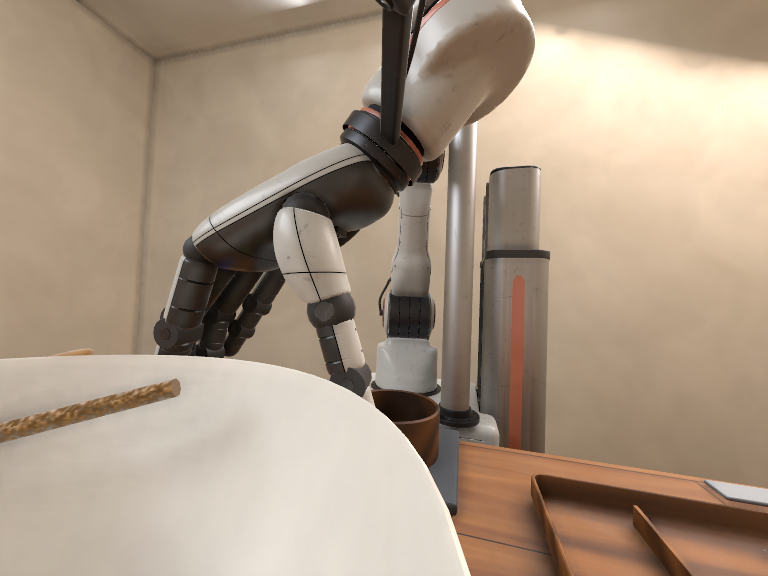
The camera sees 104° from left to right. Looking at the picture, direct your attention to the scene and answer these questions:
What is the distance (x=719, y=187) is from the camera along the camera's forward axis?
4.207ft

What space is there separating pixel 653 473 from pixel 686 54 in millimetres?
1923

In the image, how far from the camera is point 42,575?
12.6cm

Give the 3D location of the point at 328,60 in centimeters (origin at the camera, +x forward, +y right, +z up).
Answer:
(178.5, -33.0, 135.3)

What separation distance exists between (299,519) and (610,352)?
1.651m

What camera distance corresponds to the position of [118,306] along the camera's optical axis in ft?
6.424

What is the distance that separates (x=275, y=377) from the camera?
0.149 metres

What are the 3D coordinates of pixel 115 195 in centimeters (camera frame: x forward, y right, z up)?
(192.2, -171.9, 59.2)

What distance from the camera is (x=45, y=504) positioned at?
13.4 cm

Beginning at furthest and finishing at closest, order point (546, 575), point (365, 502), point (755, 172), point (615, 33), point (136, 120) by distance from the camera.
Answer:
1. point (136, 120)
2. point (615, 33)
3. point (755, 172)
4. point (546, 575)
5. point (365, 502)

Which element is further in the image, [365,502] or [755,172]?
[755,172]

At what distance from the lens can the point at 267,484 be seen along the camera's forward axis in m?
0.125

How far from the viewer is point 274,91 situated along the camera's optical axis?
6.144 feet

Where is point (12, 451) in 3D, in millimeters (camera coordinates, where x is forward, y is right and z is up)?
(136, -168, -74)

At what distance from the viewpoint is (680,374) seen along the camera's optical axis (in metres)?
1.290

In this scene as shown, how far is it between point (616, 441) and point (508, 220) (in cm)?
135.7

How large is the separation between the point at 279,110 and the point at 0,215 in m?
1.476

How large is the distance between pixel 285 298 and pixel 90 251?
47.55 inches

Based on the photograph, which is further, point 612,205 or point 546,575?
point 612,205

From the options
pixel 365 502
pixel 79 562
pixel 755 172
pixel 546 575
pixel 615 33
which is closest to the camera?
pixel 365 502

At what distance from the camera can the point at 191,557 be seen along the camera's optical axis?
0.417ft

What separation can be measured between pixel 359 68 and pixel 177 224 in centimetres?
153.4

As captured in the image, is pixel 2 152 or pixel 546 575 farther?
pixel 2 152
